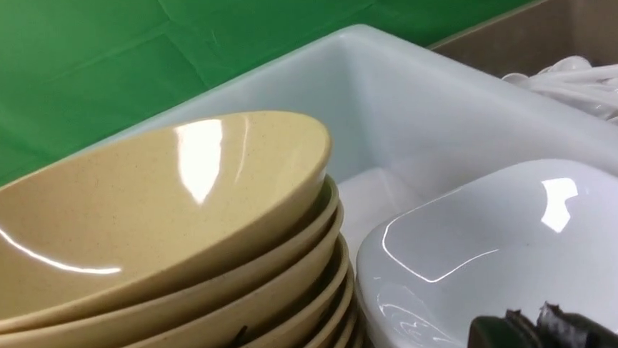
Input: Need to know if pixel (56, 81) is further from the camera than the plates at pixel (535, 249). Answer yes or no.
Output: yes
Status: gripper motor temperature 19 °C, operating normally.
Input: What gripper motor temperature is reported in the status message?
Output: 19 °C
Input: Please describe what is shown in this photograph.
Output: The photograph shows a stack of glossy tan bowls beside a shiny white dish, with a white bin and a green cloth behind them and dark gripper tips at the lower edge.
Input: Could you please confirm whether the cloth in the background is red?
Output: The cloth in the background is green, not red.
